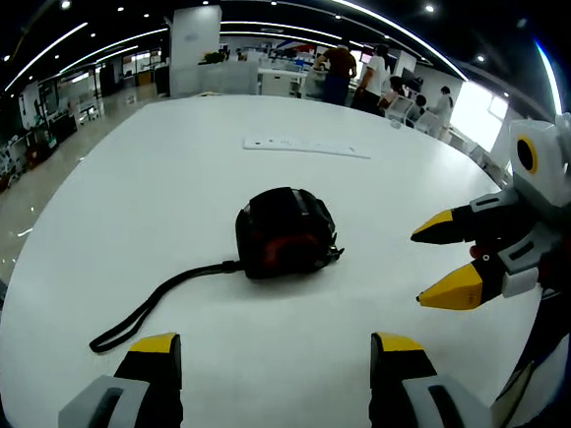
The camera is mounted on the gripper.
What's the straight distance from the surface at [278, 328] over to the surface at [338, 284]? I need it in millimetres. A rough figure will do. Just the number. 81
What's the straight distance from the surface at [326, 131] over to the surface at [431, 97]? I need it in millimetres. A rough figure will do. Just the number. 4348
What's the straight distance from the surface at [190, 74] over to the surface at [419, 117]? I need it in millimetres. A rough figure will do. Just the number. 3585
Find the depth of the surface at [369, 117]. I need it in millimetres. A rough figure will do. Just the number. 900
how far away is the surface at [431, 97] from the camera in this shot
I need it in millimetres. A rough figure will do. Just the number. 3004
